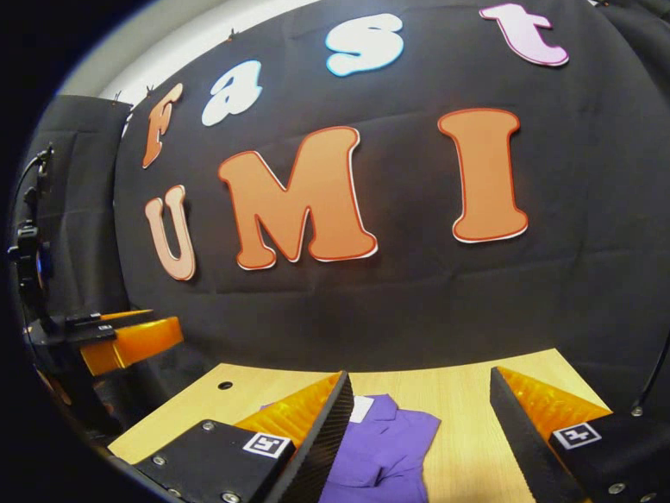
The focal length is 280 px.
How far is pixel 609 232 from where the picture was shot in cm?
38.1

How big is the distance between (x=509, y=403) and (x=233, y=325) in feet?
2.701

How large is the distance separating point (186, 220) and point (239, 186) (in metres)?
0.237

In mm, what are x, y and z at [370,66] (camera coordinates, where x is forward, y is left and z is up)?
(463, -41, 444)

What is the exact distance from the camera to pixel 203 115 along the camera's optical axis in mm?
637

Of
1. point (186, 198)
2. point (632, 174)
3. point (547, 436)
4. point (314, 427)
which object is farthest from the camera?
point (186, 198)

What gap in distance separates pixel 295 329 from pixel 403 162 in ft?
1.771

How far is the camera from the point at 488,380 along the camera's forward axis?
20.41 inches

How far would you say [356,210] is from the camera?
54.7cm

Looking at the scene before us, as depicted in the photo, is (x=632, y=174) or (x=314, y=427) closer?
(x=314, y=427)

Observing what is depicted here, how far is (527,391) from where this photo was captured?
8.8cm

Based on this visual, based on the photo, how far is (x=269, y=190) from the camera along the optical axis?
593 millimetres

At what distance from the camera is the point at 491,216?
1.553ft

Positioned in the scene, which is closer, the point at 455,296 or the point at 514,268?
the point at 514,268

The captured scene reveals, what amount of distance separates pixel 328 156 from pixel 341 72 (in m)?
0.224

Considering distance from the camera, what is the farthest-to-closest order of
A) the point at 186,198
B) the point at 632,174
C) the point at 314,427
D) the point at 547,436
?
the point at 186,198
the point at 632,174
the point at 314,427
the point at 547,436

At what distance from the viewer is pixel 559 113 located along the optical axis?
0.360m

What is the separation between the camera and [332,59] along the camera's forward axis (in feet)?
1.588

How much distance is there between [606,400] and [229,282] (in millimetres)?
1219

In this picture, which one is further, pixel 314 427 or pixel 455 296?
pixel 455 296

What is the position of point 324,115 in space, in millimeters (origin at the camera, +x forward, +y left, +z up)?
(519, 39, 320)

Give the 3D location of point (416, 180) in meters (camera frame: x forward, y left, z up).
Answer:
(0.498, -0.151, 0.155)

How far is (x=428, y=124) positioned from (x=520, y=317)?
53.2 centimetres
